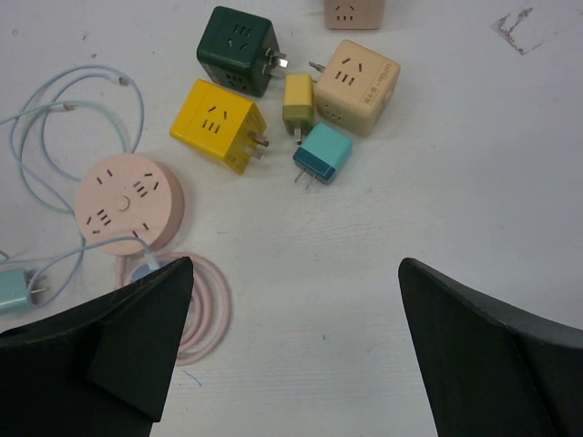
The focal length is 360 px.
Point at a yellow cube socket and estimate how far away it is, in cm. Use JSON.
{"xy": [217, 122], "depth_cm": 30.8}
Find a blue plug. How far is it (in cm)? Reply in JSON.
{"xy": [322, 154], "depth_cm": 32.8}
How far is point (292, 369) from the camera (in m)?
0.336
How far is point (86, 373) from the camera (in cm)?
7.7
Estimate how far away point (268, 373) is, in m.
0.338
